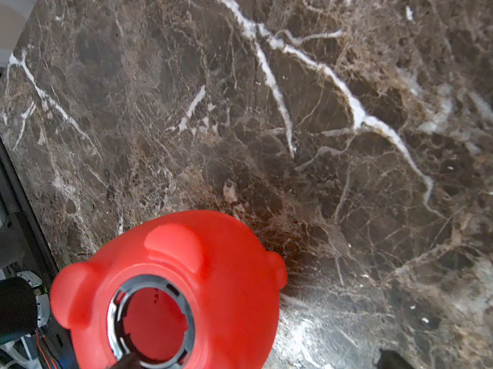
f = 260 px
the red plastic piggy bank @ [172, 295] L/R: left
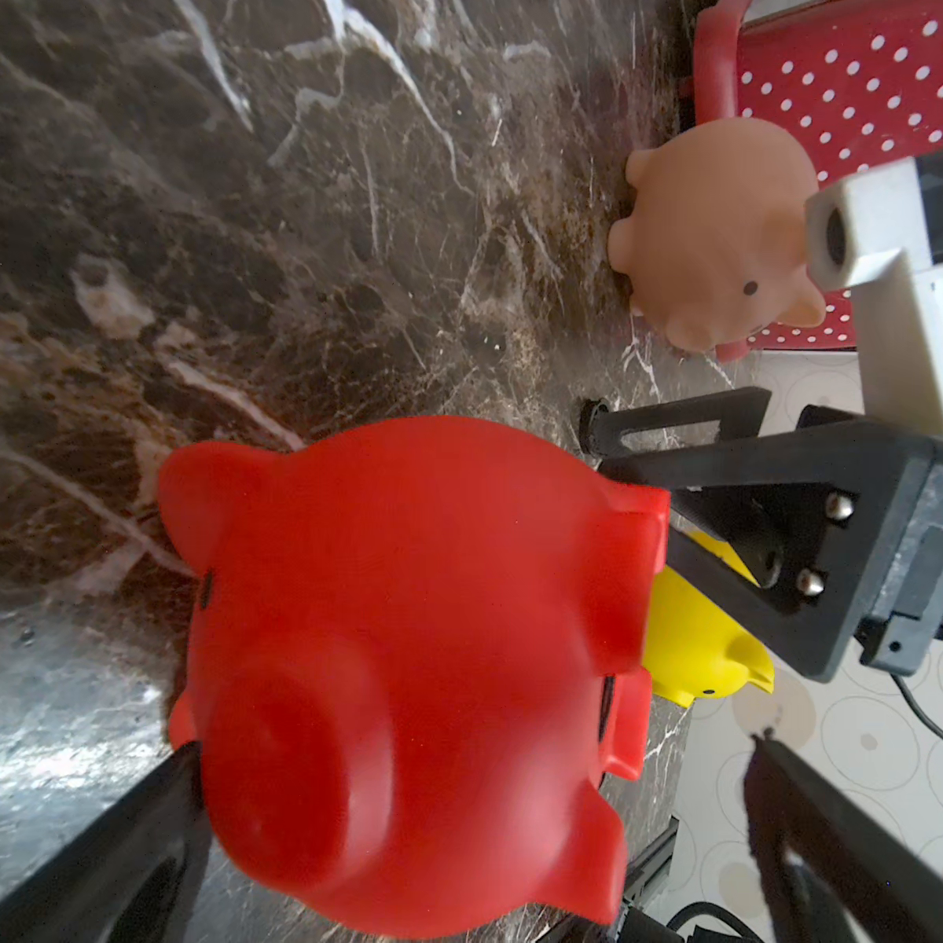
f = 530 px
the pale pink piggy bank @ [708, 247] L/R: right
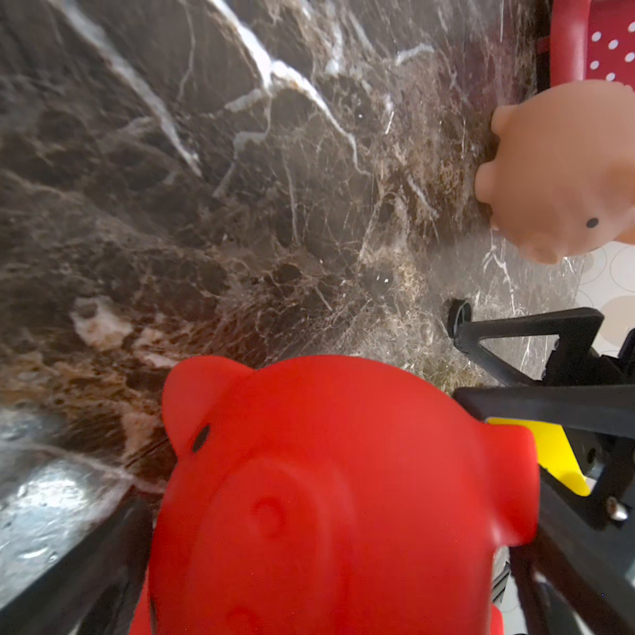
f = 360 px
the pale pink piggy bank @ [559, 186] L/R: right
